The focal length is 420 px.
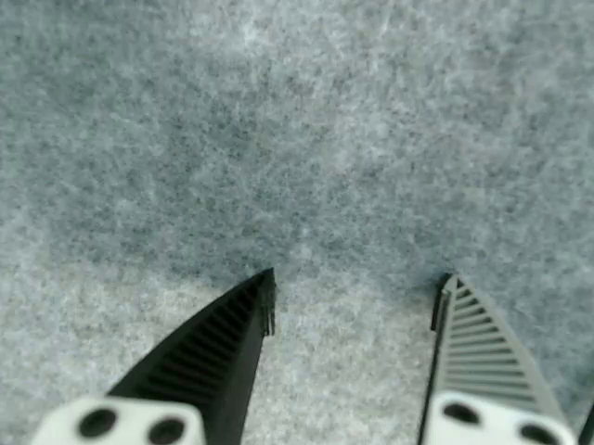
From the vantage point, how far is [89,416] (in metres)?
0.071

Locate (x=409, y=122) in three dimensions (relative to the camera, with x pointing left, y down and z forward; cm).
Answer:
(-2.9, -2.5, 10.6)

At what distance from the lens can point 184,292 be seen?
0.120 m

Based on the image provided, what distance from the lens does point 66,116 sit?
10.9 centimetres

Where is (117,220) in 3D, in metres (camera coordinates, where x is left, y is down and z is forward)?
(0.049, -0.001, 0.115)

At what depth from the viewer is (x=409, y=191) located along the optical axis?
0.362ft

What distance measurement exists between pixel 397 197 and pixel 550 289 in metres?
0.051

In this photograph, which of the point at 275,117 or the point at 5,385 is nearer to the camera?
the point at 275,117

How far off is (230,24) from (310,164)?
3.9 cm

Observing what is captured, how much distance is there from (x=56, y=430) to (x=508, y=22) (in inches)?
4.89

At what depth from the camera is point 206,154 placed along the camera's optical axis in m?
0.110

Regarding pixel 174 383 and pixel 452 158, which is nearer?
pixel 174 383

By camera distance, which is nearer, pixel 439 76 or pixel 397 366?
pixel 439 76

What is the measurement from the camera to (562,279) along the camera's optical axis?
11.5 centimetres

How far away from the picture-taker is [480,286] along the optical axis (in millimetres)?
117

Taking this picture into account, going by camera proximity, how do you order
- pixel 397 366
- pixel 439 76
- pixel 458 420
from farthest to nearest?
1. pixel 397 366
2. pixel 439 76
3. pixel 458 420

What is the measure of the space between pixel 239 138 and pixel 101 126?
0.118 ft

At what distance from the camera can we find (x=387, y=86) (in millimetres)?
104

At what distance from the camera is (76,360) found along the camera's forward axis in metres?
0.127

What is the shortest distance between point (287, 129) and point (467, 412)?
7.4 centimetres

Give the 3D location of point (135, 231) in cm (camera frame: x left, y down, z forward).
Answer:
(4.5, 0.2, 11.6)

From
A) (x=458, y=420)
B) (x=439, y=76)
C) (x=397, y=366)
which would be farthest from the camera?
(x=397, y=366)

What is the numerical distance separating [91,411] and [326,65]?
0.290 ft
